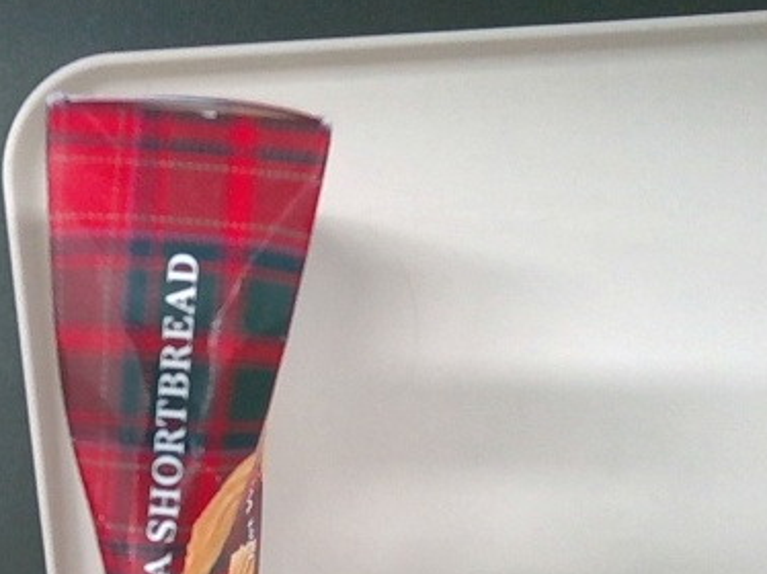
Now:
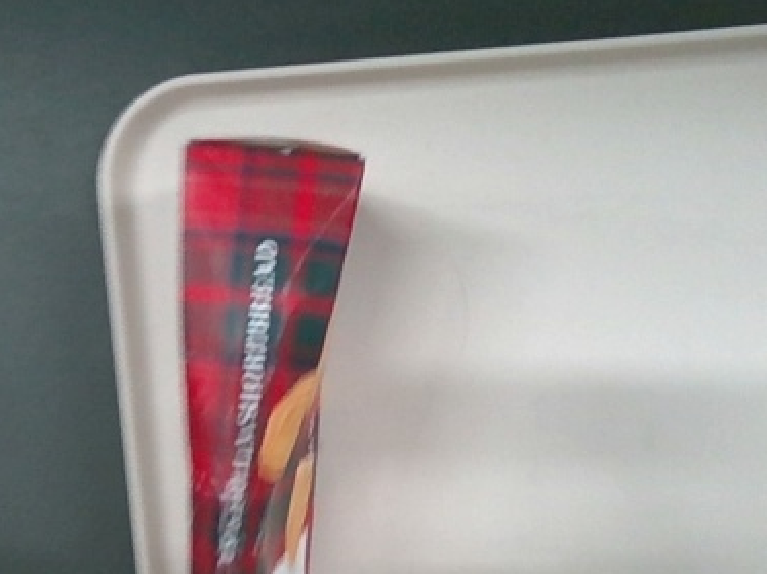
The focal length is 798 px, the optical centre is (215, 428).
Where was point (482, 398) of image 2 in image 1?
[438, 424]
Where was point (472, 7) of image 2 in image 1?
out of view
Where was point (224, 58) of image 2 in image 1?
[148, 37]
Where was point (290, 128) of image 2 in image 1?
hidden
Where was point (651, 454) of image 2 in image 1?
[619, 485]
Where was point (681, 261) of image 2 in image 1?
[653, 274]
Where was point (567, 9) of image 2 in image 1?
out of view
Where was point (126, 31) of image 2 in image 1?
[35, 4]
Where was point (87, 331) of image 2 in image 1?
out of view
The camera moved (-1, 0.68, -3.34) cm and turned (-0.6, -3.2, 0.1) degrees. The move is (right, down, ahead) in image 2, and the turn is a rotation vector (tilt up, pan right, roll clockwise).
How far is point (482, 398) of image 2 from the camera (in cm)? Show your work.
Match in image 1: (438, 424)
Lens distortion: small
With the camera's turn undone = (438, 424) rotated by (0.6, 3.2, -0.1) degrees = (487, 415)
Shift in y = 415 - 398 = 17 px
Pixels from centre = 415 - 428 = -13 px
Depth = (focal length * move down - pixels from centre * move ahead) / shift = (798 * 0.68 - (-13) * (-3.34)) / 17 = (542.64 - 43.42) / 17 = 499.22 / 17 = 29.4 cm
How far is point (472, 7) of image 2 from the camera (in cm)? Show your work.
Match in image 1: out of view, so can't triangulate
Depth by eye ≈ 26.3 cm
